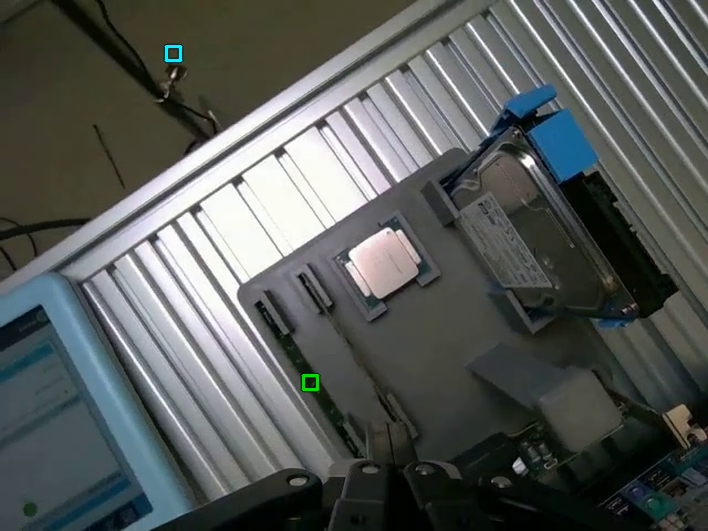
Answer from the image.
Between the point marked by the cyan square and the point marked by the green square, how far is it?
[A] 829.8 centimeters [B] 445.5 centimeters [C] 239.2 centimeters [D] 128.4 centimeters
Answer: D
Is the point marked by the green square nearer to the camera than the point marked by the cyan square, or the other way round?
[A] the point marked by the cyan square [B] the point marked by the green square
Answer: B
